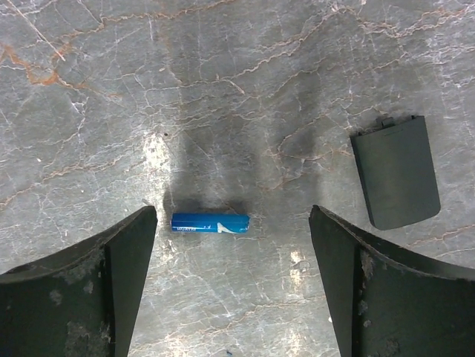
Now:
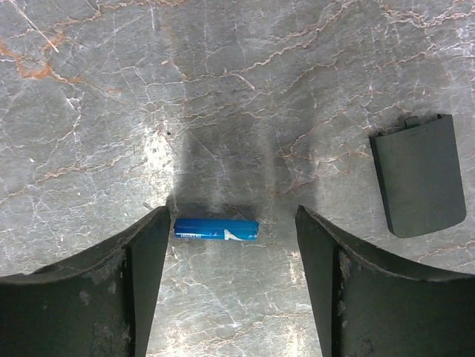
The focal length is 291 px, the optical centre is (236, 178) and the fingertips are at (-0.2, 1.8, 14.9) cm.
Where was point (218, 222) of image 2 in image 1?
[212, 216]
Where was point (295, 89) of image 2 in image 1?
[281, 93]
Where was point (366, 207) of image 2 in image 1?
[349, 202]
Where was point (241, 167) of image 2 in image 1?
[233, 165]
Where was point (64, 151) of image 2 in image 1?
[69, 151]
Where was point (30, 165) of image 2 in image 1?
[38, 164]
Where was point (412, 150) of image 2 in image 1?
[389, 148]
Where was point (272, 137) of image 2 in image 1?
[261, 137]
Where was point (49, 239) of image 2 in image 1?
[54, 233]
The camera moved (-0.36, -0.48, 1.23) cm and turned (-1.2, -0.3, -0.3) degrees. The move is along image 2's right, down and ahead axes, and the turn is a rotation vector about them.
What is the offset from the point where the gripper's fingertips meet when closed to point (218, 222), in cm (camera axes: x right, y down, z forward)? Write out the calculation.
Match in image 1: (212, 216)
Lens distortion: small
Corrected for the turn = (212, 216) rotated by (1.2, 0.3, 0.3) degrees = (213, 210)
Shift in y = 210 − 222 = -12 px
Pixels from centre = 210 − 178 = 32 px
Depth = (focal length × move down − pixels from centre × move ahead) ÷ shift = (291 × (-0.48) − 32 × 1.23) ÷ (-12) = (-139.68 − 39.36) ÷ (-12) = -179.04 ÷ (-12) = 14.9 cm
Right of the camera = (x − centre x) × depth ÷ focal length = (218 − 236) × 14.9 ÷ 291 = -0.9 cm
Down from the camera = (y − centre y) × depth ÷ focal length = (222 − 178) × 14.9 ÷ 291 = 2.3 cm
Offset = (right, down, depth) − fingertips = (-0.9, 2.3, 14.9) − (-0.2, 1.8, 14.9) = (-0.7, 0.5, 0.0) cm
Between the fingers? yes
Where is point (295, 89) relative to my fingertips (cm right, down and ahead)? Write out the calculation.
Match in image 1: (281, 93)
Lens distortion: small
Corrected for the turn = (281, 93) rotated by (1.2, 0.3, 0.3) degrees = (283, 87)
Shift in x = 283 − 295 = -12 px
Pixels from centre = 283 − 236 = 47 px
Depth = (focal length × move right − pixels from centre × move ahead) ÷ shift = (291 × (-0.36) − 47 × 1.23) ÷ (-12) = (-104.76 − 57.81) ÷ (-12) = -162.57 ÷ (-12) = 13.5 cm
Right of the camera = (x − centre x) × depth ÷ focal length = (295 − 236) × 13.5 ÷ 291 = 2.7 cm
Down from the camera = (y − centre y) × depth ÷ focal length = (89 − 178) × 13.5 ÷ 291 = -4.1 cm
Offset = (right, down, depth) − fingertips = (2.7, -4.1, 13.5) − (-0.2, 1.8, 14.9) = (2.9, -5.9, -1.4) cm
Between the fingers? no
